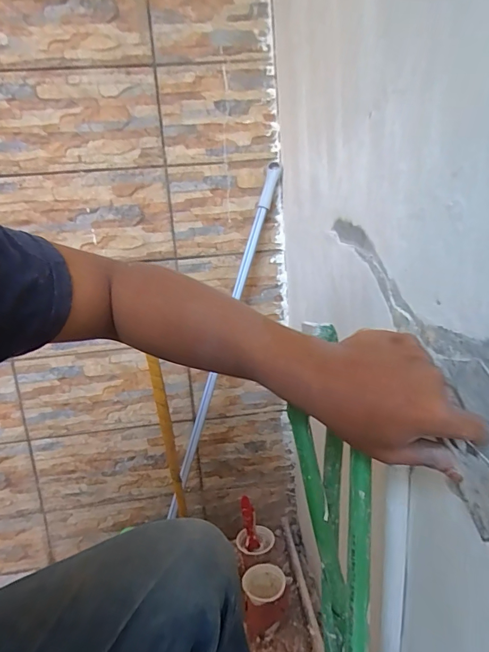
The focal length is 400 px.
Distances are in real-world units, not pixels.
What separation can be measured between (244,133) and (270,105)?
3.22 inches

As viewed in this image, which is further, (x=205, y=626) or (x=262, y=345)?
(x=205, y=626)

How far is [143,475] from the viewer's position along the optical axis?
105.6 cm

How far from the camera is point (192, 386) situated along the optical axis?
101.8cm

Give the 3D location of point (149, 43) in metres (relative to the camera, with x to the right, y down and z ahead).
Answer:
(-0.201, -0.597, 0.854)

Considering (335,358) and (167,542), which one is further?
(167,542)

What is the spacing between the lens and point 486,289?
277 millimetres

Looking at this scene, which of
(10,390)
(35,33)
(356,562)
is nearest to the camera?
(356,562)

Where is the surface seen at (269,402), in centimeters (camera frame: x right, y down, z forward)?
(6.5, 19.7, 104.4)

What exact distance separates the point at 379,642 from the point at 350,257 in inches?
18.22

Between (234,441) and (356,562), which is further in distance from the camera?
(234,441)

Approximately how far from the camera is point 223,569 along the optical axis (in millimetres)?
404

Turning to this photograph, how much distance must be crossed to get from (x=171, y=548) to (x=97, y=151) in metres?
0.819

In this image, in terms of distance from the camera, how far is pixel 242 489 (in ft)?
3.568

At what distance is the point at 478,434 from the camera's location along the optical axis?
0.874 feet

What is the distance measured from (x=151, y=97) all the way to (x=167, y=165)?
0.470 ft

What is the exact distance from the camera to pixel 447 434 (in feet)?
0.871

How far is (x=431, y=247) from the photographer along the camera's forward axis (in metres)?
0.341

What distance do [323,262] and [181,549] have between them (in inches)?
17.43

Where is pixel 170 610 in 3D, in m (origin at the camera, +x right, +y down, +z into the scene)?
(-0.068, 0.263, 0.374)

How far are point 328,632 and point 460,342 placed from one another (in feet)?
1.036

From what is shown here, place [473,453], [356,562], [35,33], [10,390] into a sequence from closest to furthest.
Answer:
1. [473,453]
2. [356,562]
3. [35,33]
4. [10,390]

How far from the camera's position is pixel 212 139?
908 millimetres
